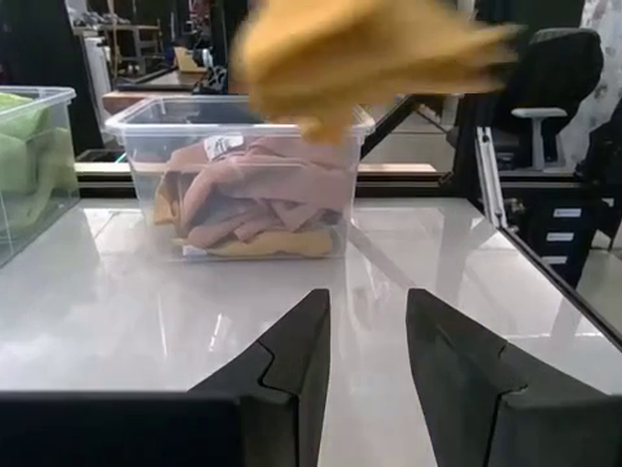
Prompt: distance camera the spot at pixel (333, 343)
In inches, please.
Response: 13.6

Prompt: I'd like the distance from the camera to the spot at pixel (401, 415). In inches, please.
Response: 11.0

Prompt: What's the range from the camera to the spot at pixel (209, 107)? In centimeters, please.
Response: 54.9

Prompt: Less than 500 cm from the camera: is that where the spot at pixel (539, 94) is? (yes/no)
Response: Yes.

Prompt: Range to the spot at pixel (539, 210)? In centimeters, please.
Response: 64.6

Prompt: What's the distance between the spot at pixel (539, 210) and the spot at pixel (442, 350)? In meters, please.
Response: 0.664

